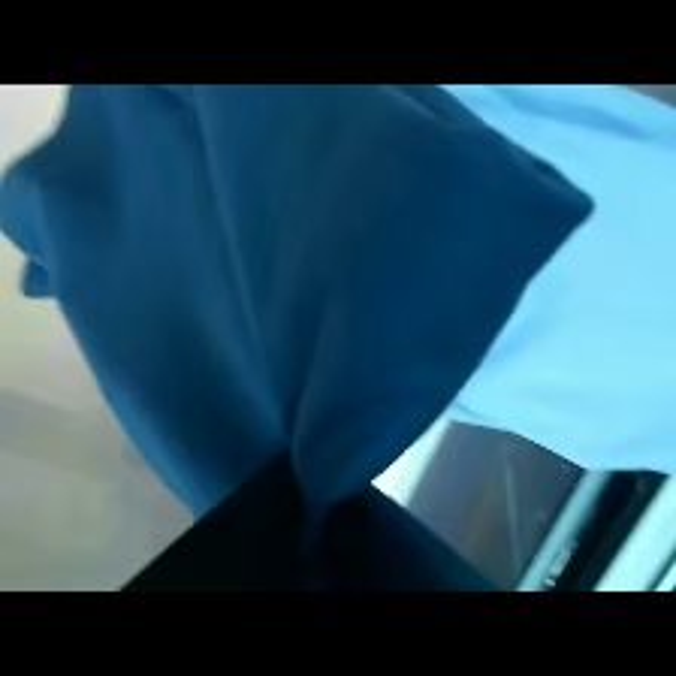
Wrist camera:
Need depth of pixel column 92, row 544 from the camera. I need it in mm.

504 mm

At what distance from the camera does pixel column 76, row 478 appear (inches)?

19.2 in

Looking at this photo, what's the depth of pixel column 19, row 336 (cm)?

44.6 cm

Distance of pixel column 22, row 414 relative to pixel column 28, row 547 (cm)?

10.8 cm

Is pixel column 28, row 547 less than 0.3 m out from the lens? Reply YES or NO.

NO

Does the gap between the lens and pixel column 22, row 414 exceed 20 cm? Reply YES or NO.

YES

